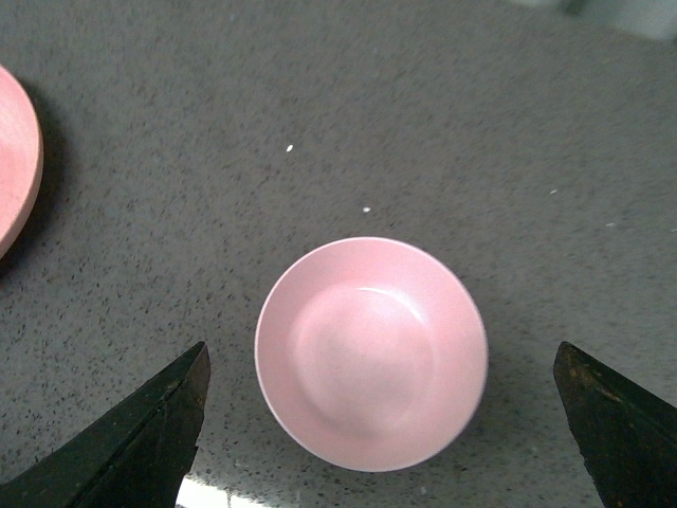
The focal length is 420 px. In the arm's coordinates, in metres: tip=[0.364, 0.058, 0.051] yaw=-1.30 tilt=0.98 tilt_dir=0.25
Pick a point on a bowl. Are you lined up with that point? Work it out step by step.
Bowl: pixel (372, 355)
Where the gripper would land, going straight down: (340, 417)
Error right in the picture ≈ 0.020 m
Error up in the picture ≈ 0.037 m
Picture right, in the arm's axes = (cos(yaw), sin(yaw)) = (cos(-1.30), sin(-1.30)) = (0.267, -0.964)
Picture up, in the arm's axes = (-sin(yaw), cos(yaw)) = (0.964, 0.267)
Move = error right · picture right + error up · picture up = 0.020 · (0.267, -0.964) + 0.037 · (0.964, 0.267) = (0.041, -0.009) m
Target = tip + move = (0.364, 0.058) + (0.041, -0.009) = (0.405, 0.049) m
Length of the move = √(0.041² + (-0.009)²) = 0.042 m
Lined up (within 0.02 m)? 0.042 ≥ 0.02, so no
